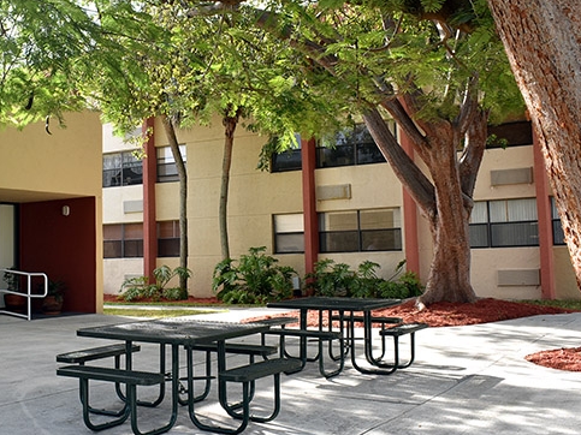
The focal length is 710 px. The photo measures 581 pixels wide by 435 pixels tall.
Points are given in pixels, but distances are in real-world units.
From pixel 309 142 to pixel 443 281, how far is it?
27.3 ft

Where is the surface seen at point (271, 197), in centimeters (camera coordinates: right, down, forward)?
(-66, -67, 2381)

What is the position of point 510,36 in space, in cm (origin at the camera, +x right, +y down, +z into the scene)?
(83, -68, 271)

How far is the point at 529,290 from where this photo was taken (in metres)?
20.2

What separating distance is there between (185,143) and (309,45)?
1510cm

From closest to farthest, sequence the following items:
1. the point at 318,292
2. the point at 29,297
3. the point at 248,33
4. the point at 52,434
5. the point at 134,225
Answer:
the point at 52,434
the point at 248,33
the point at 29,297
the point at 318,292
the point at 134,225

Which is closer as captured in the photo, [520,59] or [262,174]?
[520,59]

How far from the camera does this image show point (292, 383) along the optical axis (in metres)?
7.96

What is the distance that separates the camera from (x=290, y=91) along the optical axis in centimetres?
1133

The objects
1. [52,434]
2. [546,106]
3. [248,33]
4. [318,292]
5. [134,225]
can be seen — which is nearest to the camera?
[546,106]

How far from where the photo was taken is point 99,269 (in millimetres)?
17231

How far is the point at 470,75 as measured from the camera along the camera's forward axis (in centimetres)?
976

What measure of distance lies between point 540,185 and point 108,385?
50.1 feet

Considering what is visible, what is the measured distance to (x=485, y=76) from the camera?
9050 millimetres

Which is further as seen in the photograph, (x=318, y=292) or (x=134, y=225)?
(x=134, y=225)

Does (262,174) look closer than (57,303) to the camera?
No

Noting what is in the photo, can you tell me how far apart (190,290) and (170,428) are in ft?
63.5

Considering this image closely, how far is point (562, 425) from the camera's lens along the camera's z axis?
237 inches

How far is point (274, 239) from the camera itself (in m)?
23.8

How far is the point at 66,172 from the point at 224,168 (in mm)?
7195

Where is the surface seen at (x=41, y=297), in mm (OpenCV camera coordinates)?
(-5546, 1783, 15496)

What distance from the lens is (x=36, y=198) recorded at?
679 inches

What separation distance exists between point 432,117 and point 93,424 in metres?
10.5
